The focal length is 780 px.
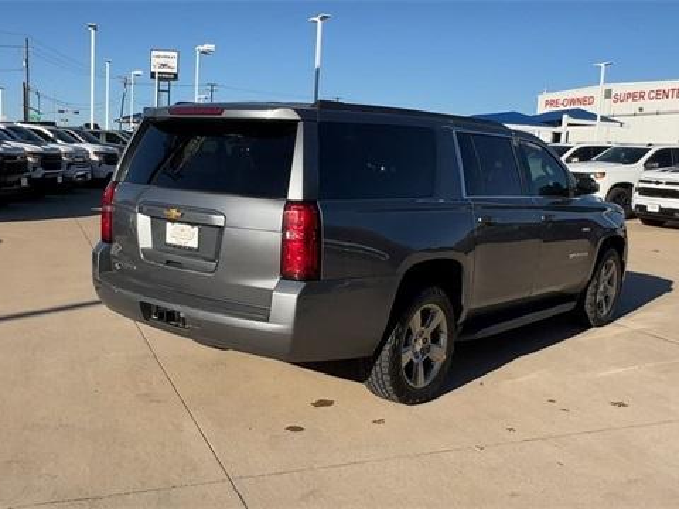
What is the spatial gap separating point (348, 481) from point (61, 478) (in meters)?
1.36

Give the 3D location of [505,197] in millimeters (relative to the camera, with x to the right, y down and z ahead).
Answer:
(1218, -420, 5717)

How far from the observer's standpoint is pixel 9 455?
396cm

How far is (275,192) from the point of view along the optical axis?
4.22 metres

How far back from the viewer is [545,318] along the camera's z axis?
272 inches

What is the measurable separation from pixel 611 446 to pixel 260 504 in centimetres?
210

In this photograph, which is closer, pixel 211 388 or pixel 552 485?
pixel 552 485

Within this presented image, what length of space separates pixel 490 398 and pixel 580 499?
1411mm

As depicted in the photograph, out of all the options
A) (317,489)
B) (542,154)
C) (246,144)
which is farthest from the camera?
(542,154)

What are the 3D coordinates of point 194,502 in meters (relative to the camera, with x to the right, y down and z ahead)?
(-0.66, 1.13, 3.58)

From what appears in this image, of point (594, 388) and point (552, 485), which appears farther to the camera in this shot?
point (594, 388)

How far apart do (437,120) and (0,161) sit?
475 inches

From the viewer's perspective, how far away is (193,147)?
4.70m

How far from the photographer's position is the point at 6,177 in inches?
595

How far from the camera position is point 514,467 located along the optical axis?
410cm

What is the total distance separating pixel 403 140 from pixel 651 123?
4259 cm

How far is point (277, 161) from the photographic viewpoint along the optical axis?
4277 millimetres

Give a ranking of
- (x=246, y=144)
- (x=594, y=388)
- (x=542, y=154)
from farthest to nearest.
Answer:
(x=542, y=154)
(x=594, y=388)
(x=246, y=144)

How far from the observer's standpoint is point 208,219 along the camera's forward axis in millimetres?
4355

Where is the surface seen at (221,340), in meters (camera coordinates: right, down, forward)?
(-0.66, 0.48, 4.39)

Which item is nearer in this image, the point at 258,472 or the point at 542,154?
the point at 258,472

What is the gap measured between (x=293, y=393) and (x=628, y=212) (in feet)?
50.4

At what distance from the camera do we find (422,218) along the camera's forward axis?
4.80 metres
